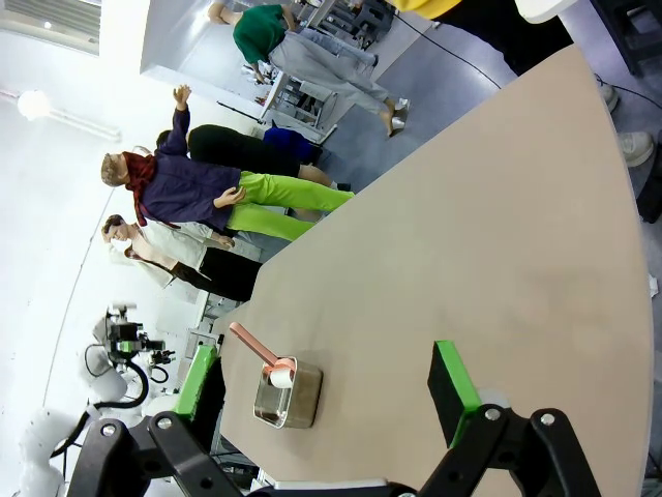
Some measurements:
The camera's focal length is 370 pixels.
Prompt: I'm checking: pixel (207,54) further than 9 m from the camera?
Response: Nope.

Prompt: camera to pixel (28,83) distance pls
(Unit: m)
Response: 3.33

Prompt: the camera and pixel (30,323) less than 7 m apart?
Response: Yep.

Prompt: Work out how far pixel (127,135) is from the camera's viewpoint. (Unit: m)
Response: 4.28

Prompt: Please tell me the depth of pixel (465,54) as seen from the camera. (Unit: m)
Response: 2.01

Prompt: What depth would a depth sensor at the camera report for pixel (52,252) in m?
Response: 3.85

